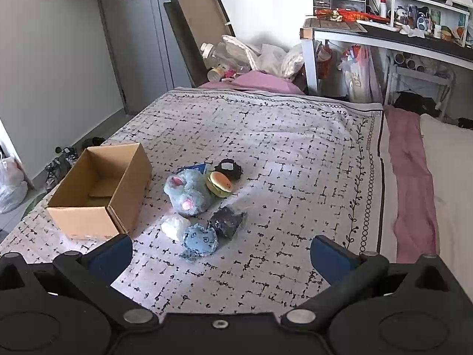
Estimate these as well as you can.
Which would hide a smaller part of the camera image when carried close to the lens, the box @ 103,210 or the blue plush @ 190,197?
Answer:
the blue plush
Which of the blue plush or the box @ 103,210 would be the wrong answer to 'which is bigger in real life?'
Answer:
the blue plush
